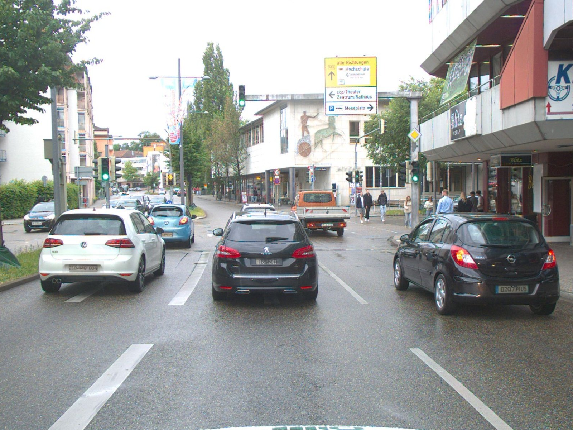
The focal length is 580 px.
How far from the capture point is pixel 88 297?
9894mm

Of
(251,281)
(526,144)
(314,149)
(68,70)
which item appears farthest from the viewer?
(314,149)

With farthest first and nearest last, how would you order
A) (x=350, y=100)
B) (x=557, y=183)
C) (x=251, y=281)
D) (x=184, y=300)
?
1. (x=350, y=100)
2. (x=557, y=183)
3. (x=184, y=300)
4. (x=251, y=281)

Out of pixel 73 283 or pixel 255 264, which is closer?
pixel 255 264

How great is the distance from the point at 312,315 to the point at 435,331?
1753 millimetres

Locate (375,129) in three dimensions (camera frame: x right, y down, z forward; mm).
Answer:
(6573, -6029, 42778)

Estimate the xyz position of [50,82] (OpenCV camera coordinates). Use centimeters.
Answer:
(-481, -258, 1180)

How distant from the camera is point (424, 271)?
9465 mm

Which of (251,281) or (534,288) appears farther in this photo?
(251,281)

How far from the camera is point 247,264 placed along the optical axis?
29.0ft

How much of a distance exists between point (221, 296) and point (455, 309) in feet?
11.7

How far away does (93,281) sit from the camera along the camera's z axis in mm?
10041

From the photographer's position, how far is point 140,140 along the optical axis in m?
41.3

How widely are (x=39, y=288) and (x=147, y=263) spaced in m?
2.07

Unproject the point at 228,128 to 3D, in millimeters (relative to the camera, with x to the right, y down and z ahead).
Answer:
(-7807, -11087, 78116)

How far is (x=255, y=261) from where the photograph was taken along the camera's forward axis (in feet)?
29.0

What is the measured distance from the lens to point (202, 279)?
40.2 ft

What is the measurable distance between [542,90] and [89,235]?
396 inches

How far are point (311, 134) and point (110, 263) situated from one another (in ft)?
153

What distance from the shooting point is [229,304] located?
926cm

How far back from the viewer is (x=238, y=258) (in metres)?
8.89

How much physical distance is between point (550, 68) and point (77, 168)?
61.7m

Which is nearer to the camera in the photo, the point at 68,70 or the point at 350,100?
the point at 68,70
